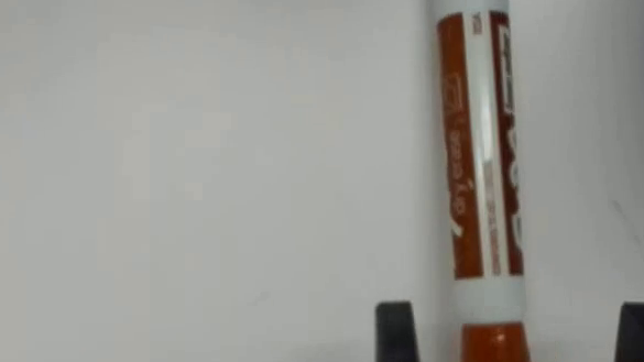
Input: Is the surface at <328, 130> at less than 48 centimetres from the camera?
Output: Yes
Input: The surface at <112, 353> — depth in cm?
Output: Approx. 21.6 centimetres
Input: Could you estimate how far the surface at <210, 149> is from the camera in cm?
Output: Approx. 21.6 centimetres
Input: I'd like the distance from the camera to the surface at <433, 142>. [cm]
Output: Approx. 21.2 centimetres
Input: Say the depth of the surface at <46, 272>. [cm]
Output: Approx. 21.7 centimetres
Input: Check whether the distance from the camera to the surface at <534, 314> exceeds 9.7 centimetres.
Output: Yes
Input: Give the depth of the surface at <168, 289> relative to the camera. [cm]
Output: Approx. 21.5 centimetres
